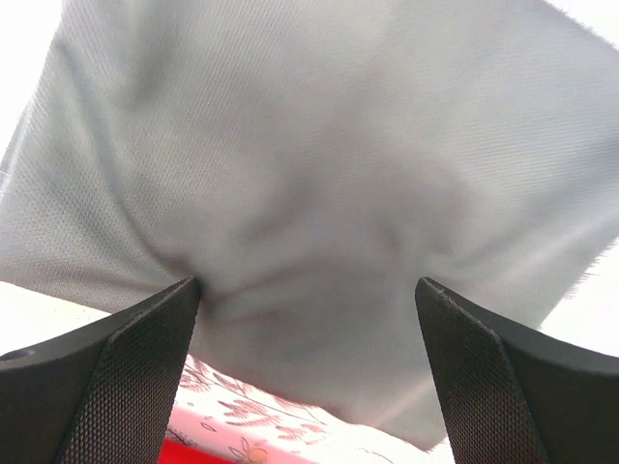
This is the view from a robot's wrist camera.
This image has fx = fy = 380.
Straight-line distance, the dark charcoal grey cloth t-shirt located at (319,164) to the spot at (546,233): 114 millimetres.
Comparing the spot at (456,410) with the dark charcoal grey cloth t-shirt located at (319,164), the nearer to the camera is the spot at (456,410).
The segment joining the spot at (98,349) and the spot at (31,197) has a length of 105 millimetres.
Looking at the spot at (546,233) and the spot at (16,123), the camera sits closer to the spot at (16,123).
